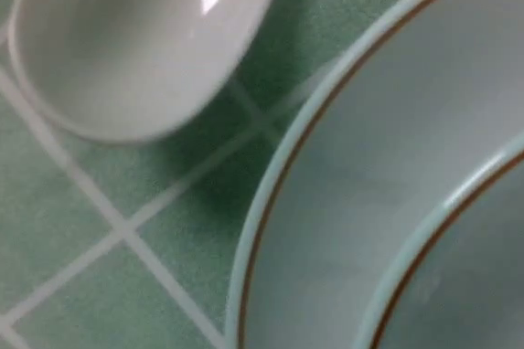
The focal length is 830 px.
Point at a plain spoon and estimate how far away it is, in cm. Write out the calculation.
Position in the image: (137, 15)
Endpoints: (8, 44), (249, 44)
Span in pixels = 249 − 8 = 241 px
Actual span ≈ 4.3 cm
Distance from the camera = focal length × actual span ÷ span in pixels = 830 × 4.3 ÷ 241 = 14.8 cm
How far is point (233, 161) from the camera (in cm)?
18.1
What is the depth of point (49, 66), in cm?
15.2
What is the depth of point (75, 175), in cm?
18.4
